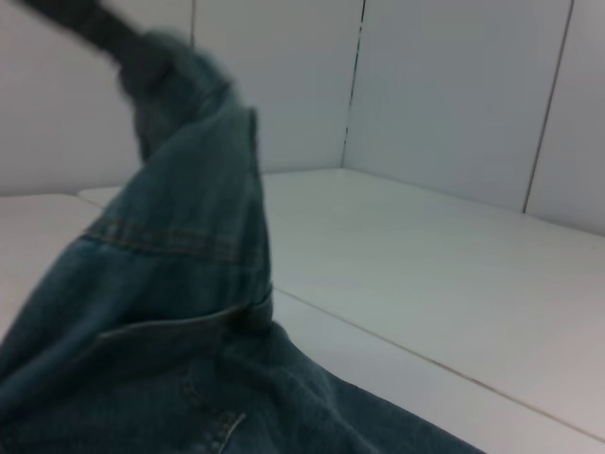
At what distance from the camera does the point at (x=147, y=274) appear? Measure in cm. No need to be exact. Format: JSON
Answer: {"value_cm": 32}
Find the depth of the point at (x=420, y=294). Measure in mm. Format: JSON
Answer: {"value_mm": 549}
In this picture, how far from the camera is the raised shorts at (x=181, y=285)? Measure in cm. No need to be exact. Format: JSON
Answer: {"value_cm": 33}
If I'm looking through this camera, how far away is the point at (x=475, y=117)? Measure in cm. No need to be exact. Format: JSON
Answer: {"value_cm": 98}
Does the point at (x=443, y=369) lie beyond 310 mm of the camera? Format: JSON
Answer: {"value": true}
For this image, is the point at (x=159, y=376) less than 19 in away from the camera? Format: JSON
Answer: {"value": true}
